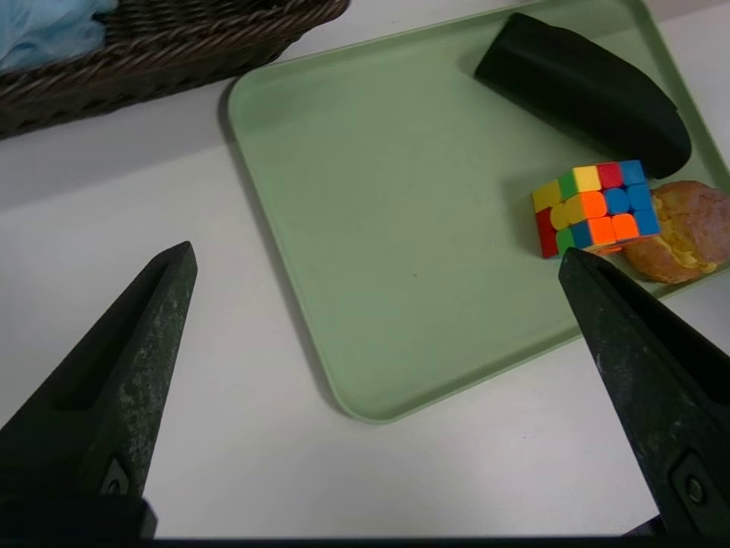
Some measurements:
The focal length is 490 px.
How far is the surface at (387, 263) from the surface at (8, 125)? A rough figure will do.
Roughly 27 cm.
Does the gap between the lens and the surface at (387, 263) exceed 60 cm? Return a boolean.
False
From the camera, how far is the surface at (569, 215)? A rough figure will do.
Roughly 35 cm.
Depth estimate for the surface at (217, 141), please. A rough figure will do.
Roughly 35 cm.
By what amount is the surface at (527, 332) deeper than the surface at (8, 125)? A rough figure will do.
Roughly 7 cm.
